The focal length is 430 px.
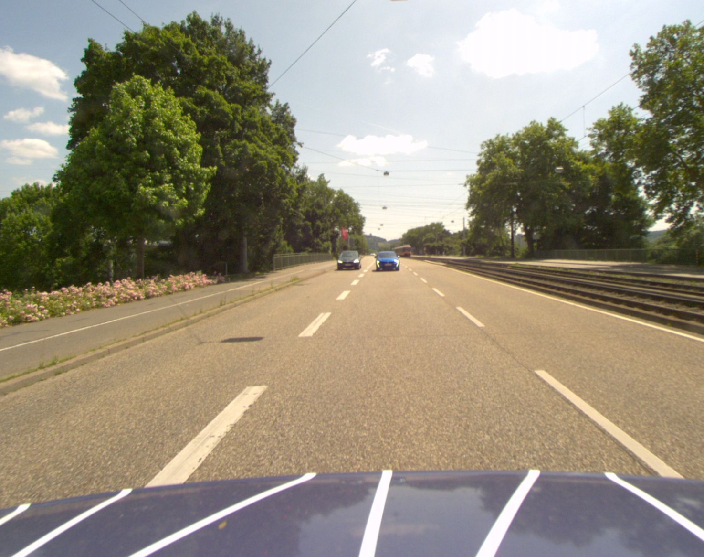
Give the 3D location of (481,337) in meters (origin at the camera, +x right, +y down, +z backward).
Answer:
(2.61, 1.16, -8.54)

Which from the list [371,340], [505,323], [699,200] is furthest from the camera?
[699,200]

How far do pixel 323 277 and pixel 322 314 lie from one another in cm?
1597

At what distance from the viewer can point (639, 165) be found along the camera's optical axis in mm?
32296

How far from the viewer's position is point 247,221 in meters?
25.4

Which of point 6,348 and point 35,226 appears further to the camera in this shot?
point 35,226

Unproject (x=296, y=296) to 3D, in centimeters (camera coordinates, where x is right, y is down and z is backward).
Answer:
(-200, 66, -1657)

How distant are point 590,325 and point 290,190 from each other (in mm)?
18815

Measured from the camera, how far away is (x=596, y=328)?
29.7 ft

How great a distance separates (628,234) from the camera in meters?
59.0

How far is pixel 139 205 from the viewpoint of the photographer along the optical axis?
15.6m

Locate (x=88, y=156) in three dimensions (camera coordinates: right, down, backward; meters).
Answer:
(-9.66, -4.54, -16.72)

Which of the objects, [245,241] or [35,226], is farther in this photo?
[35,226]

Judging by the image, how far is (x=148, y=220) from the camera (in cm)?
1585

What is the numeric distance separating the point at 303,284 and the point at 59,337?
13435 mm

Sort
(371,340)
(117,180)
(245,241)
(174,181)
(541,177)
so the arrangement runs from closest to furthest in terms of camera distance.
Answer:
1. (371,340)
2. (117,180)
3. (174,181)
4. (245,241)
5. (541,177)

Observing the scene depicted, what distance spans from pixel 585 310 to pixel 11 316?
1339 cm

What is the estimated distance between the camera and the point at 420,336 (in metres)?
8.89

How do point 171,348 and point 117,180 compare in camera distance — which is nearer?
point 171,348

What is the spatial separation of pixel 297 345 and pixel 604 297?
1230 cm

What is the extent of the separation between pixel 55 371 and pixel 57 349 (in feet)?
5.30

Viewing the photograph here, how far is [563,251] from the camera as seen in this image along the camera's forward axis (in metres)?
50.6

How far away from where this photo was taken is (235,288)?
773 inches
